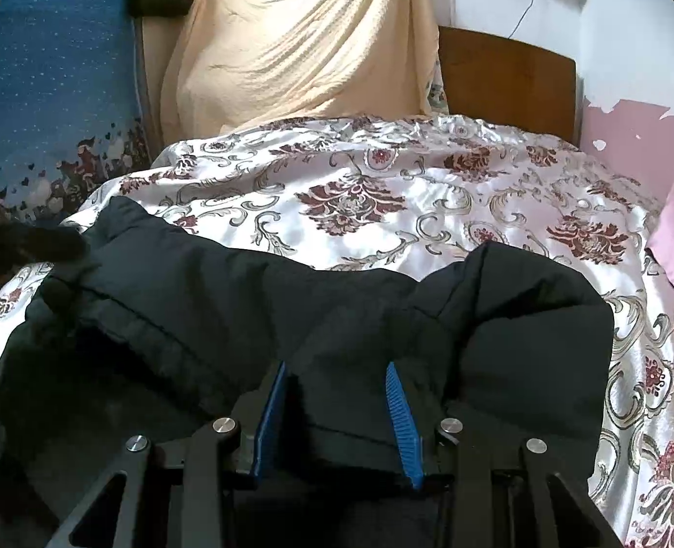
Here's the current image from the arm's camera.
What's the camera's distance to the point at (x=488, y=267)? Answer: Close to 16.4 cm.
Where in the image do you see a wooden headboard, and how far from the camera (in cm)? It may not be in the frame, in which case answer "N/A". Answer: (x=502, y=80), 104.3 cm
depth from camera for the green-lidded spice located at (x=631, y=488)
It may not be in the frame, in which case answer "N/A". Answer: N/A
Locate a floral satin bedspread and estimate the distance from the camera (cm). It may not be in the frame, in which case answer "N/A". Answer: (x=381, y=182), 48.2 cm
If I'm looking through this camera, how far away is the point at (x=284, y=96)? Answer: It's about 96.0 cm away.
